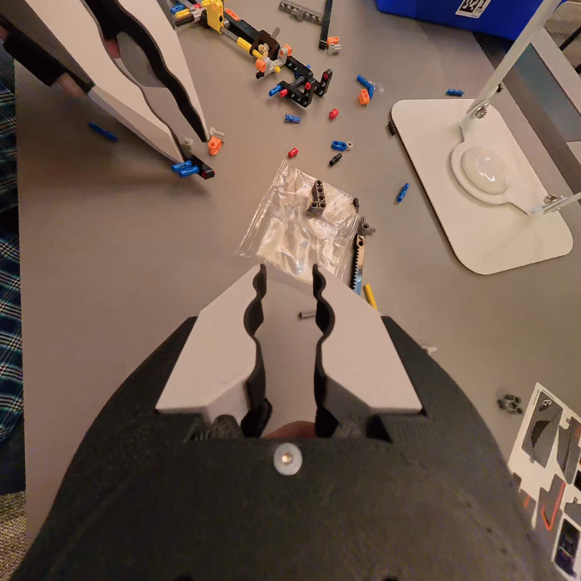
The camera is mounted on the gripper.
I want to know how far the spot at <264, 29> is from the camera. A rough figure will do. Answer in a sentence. The depth of the spot at <264, 29> is 29cm.
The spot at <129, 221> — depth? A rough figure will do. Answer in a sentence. The depth of the spot at <129, 221> is 19cm.
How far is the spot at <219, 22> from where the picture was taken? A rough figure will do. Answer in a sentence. The depth of the spot at <219, 22> is 26cm.
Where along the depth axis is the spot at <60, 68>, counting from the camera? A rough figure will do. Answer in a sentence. The depth of the spot at <60, 68> is 14cm.
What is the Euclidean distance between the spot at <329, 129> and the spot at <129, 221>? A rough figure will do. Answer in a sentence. Measured in 3D, the distance from the spot at <329, 129> to the spot at <129, 221> is 22cm.
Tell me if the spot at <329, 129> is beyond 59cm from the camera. no
